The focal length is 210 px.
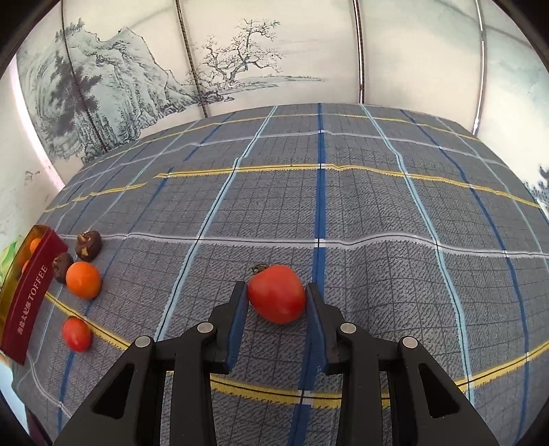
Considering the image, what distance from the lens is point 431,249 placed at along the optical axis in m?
0.14

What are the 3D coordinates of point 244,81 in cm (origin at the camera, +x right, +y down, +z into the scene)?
(-9.3, -45.0, 50.5)

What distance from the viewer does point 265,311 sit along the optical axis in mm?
110

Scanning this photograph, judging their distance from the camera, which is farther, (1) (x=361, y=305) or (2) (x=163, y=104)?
(2) (x=163, y=104)

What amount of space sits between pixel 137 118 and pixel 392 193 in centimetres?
82.2

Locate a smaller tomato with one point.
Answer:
(77, 333)

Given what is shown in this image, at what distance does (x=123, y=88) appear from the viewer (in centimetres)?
46.5

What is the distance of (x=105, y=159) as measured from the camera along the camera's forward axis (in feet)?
1.60

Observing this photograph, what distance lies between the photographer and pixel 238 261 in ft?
0.53

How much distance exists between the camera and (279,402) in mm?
90

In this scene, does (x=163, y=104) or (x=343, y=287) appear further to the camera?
(x=163, y=104)

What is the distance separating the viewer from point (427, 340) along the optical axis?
8.5cm

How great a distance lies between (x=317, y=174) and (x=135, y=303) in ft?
0.72

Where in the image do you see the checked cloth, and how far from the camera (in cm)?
(377, 222), 16.5 cm

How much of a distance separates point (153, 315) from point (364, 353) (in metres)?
0.15

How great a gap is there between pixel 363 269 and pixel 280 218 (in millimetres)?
83

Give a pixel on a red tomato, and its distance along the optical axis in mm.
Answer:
[276,293], 108 mm

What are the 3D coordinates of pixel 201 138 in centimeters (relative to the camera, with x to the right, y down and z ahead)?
(-14.4, -18.4, 36.5)

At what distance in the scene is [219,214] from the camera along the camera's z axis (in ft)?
0.66
